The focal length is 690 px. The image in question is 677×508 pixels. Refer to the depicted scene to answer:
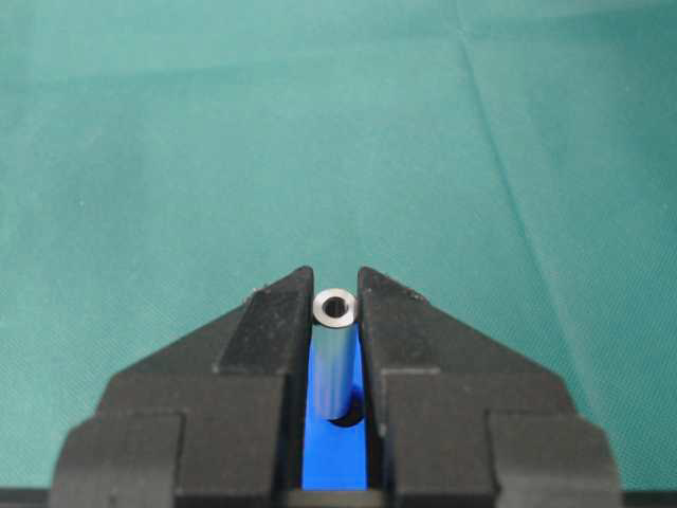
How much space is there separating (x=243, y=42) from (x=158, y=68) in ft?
0.142

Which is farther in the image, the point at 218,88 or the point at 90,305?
the point at 218,88

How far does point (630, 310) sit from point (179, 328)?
17.3 cm

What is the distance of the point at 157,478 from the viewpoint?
78 millimetres

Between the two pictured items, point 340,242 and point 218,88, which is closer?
point 340,242

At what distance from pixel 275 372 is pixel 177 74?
0.857 ft

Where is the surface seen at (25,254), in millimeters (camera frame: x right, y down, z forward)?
(-125, -4, 279)

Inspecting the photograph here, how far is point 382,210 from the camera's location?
288 millimetres

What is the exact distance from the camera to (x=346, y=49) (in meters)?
0.334

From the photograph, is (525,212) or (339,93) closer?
(525,212)

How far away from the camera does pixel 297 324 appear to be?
118mm

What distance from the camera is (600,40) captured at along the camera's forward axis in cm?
33.4

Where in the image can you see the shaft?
(335,361)

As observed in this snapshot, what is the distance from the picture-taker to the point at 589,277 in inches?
10.63

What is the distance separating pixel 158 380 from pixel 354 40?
0.908 feet

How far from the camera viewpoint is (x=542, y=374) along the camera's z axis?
0.317 feet

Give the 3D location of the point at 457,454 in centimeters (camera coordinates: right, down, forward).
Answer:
(1.4, 2.2, 8.0)

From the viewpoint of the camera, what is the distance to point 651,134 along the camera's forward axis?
30.5 cm
